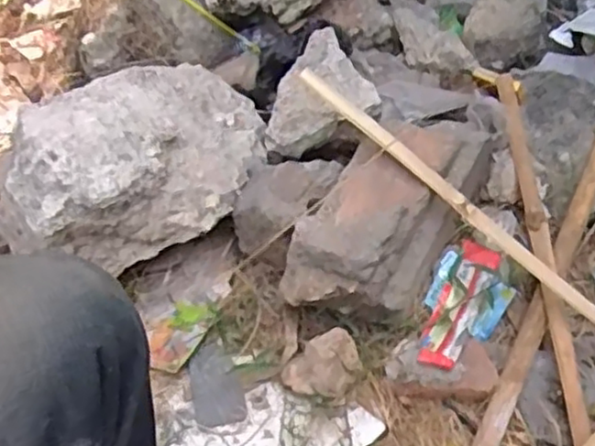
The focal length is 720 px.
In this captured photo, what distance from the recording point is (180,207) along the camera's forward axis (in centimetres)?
90.8

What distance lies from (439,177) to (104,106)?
1.412 feet

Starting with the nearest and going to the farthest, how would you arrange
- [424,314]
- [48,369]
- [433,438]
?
[48,369] → [433,438] → [424,314]

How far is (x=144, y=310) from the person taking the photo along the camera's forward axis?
964 millimetres

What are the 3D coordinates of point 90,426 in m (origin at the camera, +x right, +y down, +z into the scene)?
(-0.117, 0.116, 0.423)

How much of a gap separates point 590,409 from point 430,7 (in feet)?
2.530

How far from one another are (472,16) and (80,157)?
0.726 meters

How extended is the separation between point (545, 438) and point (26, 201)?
0.656 m

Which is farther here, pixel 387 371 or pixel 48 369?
pixel 387 371

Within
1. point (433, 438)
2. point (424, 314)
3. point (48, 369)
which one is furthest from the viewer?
point (424, 314)

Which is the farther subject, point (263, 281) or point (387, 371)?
point (263, 281)

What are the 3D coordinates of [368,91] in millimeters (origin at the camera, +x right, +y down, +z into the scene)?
(102, -187, 1014)

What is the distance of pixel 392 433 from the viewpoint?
2.788 feet

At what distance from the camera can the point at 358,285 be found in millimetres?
851

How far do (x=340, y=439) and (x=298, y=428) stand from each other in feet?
0.173

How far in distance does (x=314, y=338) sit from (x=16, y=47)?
2.526 ft

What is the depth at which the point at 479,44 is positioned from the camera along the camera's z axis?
121.3 cm

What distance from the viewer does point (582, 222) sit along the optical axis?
95.7cm

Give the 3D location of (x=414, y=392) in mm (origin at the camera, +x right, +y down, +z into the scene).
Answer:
(145, 209, 867)

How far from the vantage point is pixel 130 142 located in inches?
34.96

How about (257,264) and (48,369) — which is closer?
(48,369)

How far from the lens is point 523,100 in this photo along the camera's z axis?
1.122m

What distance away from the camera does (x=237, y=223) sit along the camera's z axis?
0.938 metres
